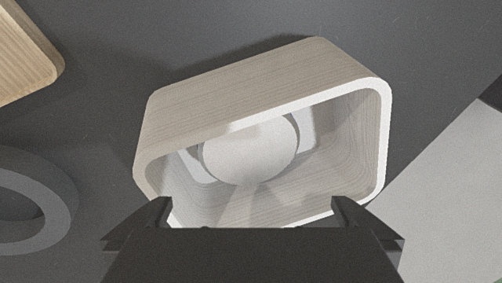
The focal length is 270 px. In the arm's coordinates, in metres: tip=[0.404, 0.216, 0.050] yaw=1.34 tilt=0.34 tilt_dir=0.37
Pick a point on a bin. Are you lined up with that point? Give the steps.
Bin: at (252, 97)
Going straight down, the gripper lands at: (234, 132)
Offset right in the picture ≈ 0.010 m
Offset up in the picture ≈ 0.039 m
Picture right, in the arm's axes = (cos(yaw), sin(yaw)) = (cos(1.34), sin(1.34)) = (0.229, 0.973)
Picture up, in the arm's axes = (-sin(yaw), cos(yaw)) = (-0.973, 0.229)
Move = offset right · picture right + offset up · picture up = 0.010 · (0.229, 0.973) + 0.039 · (-0.973, 0.229) = (-0.036, 0.019) m
New position = tip + move = (0.404, 0.216) + (-0.036, 0.019) = (0.368, 0.235) m
Distance to move = √((-0.036)² + 0.019²) = 0.041 m
Lined up (within 0.02 m)? 0.041 ≥ 0.02, so no
